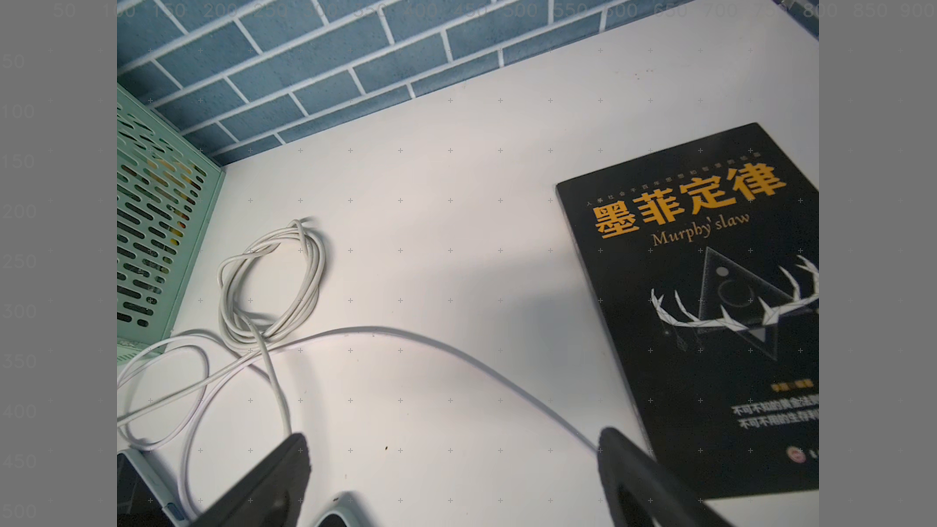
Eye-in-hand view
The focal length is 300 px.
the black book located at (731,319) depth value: 194 mm
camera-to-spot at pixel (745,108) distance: 277 mm
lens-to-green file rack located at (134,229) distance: 292 mm
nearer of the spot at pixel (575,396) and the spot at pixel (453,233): The spot at pixel (575,396)
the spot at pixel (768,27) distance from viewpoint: 317 mm
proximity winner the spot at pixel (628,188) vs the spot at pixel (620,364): The spot at pixel (620,364)
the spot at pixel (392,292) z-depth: 266 mm
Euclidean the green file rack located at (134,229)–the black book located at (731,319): 537 mm
